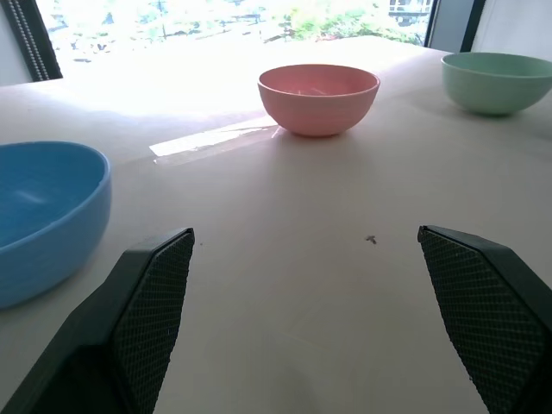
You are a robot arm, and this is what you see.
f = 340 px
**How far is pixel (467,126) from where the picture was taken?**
41.4 cm

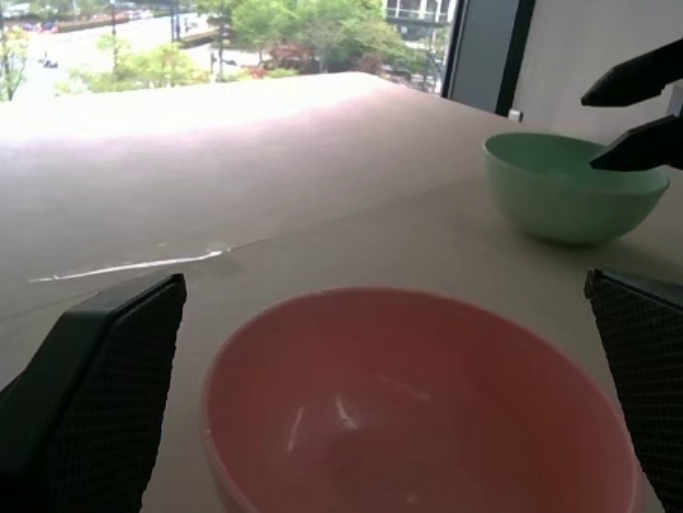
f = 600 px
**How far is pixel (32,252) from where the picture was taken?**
37.0 cm

